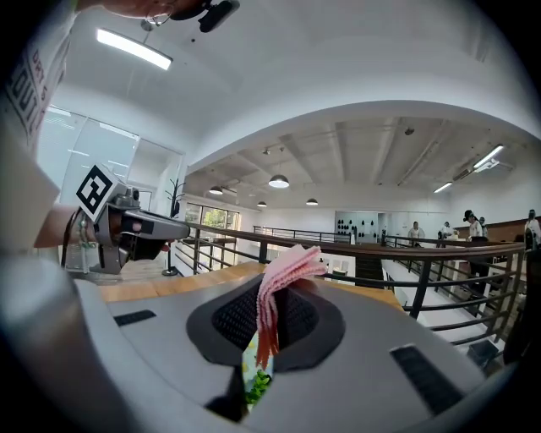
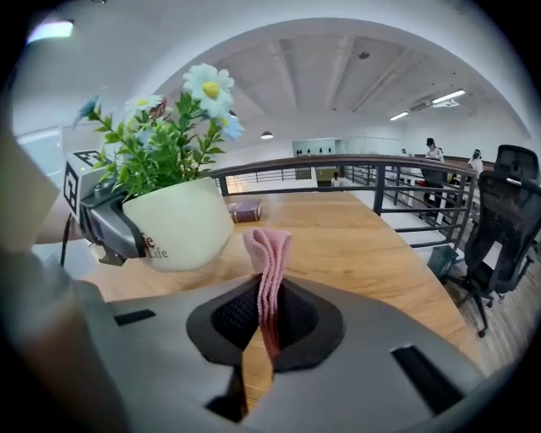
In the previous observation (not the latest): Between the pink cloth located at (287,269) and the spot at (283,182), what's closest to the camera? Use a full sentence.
Of the pink cloth located at (287,269) and the spot at (283,182), the one in front from the camera's view is the pink cloth located at (287,269).
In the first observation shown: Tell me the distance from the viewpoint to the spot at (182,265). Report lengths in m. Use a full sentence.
In camera coordinates, the spot at (182,265) has a depth of 2.09 meters.
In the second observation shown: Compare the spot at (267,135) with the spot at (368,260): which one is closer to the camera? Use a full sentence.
Between the spot at (267,135) and the spot at (368,260), the one more in the foreground is the spot at (368,260).
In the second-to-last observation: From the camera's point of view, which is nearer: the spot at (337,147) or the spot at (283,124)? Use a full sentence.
From the camera's viewpoint, the closer of the spot at (337,147) and the spot at (283,124) is the spot at (283,124).
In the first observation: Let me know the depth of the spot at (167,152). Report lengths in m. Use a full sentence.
The camera is separated from the spot at (167,152) by 1.97 meters.
